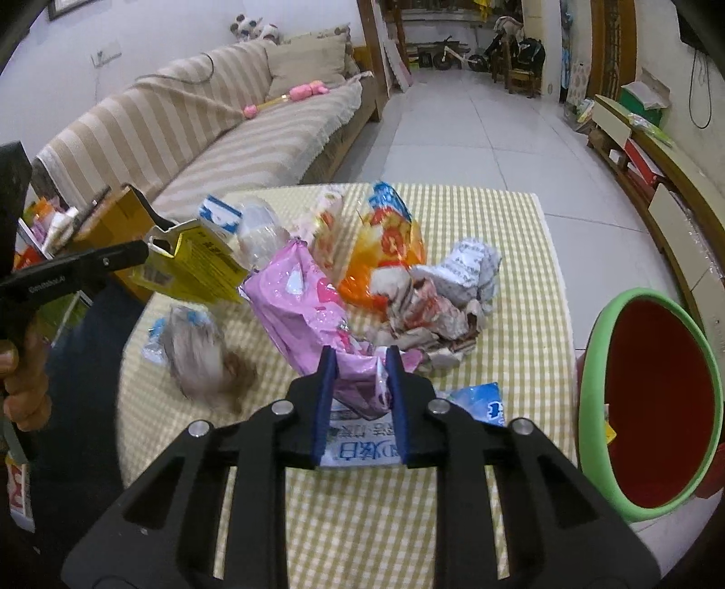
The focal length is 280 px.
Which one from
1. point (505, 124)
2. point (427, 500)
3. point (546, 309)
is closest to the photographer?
point (427, 500)

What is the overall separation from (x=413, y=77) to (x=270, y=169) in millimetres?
3260

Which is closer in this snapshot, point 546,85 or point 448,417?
point 448,417

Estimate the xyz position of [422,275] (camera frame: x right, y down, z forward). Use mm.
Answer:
(48, -7, 221)

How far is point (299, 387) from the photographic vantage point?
0.094 metres

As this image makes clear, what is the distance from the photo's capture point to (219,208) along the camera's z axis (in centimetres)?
28.2

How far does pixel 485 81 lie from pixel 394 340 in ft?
11.987

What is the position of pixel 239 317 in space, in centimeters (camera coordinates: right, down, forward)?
(-13.7, 3.7, 28.9)

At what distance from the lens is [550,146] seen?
1.273 meters

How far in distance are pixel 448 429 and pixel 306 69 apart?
1.710 meters

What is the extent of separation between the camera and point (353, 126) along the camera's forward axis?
119.3 cm

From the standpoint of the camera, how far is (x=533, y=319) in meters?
0.228

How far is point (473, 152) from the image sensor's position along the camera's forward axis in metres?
1.286

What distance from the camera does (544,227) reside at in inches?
11.60

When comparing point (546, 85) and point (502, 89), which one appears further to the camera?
point (502, 89)

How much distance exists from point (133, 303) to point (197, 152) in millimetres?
873

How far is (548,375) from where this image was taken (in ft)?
0.631

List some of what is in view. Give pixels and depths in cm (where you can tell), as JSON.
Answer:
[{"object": "bin", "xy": [603, 363]}, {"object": "blurred wad", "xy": [195, 358], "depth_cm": 20.5}, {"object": "blue-and-white sachet", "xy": [480, 401], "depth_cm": 16.2}, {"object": "snack bag", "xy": [390, 245], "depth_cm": 25.4}, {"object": "pink wrapper", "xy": [308, 299], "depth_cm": 15.8}, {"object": "yellow carton", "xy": [200, 267], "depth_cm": 18.3}]
